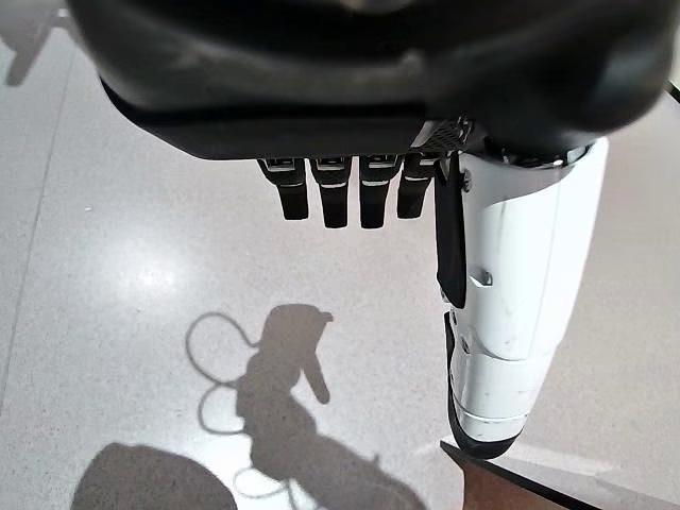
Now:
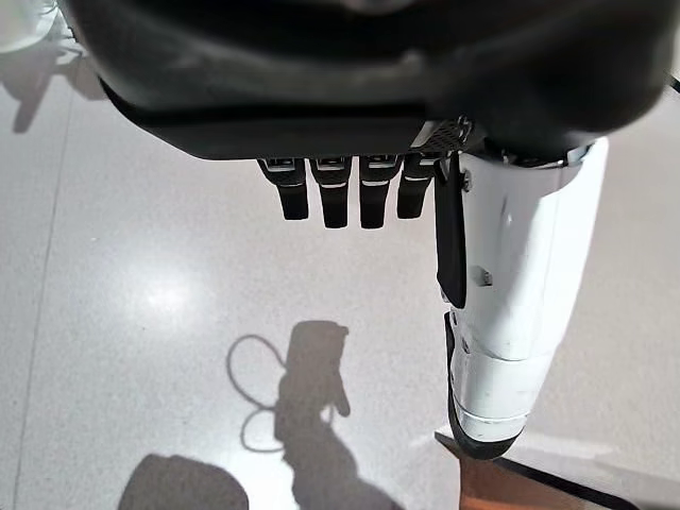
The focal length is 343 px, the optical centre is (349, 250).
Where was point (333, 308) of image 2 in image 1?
[341, 304]
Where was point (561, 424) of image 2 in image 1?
[565, 440]
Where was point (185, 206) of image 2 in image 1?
[190, 182]
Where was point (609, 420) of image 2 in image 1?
[612, 438]
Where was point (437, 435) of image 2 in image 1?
[442, 443]
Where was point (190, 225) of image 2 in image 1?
[195, 203]
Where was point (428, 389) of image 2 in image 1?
[435, 396]
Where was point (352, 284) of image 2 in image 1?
[362, 280]
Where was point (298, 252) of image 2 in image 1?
[307, 242]
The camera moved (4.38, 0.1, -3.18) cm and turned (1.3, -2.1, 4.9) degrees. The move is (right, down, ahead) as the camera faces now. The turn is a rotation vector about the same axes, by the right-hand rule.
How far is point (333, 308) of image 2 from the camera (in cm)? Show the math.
Match in image 1: (341, 304)
Lens distortion: small
Corrected for the turn = (341, 304) rotated by (-1.3, 2.1, -4.9) degrees = (359, 312)
Parallax in x = 359 - 333 = 26 px
Pixels from centre = 359 - 349 = 10 px
Depth = (focal length · move right - pixels from centre · move ahead) / parallax = (343 · 4.38 - 10 · (-3.18)) / 26 = (1502.34 - (-31.8)) / 26 = 1534.14 / 26 = 59.0 cm
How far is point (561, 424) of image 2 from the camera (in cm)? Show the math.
Match in image 1: (565, 440)
Lens distortion: small
Corrected for the turn = (565, 440) rotated by (-1.3, 2.1, -4.9) degrees = (602, 435)
Parallax in x = 602 - 561 = 41 px
Pixels from centre = 602 - 349 = 253 px
Depth = (focal length · move right - pixels from centre · move ahead) / parallax = (343 · 4.38 - 253 · (-3.18)) / 41 = (1502.34 - (-804.54)) / 41 = 2306.88 / 41 = 56.3 cm
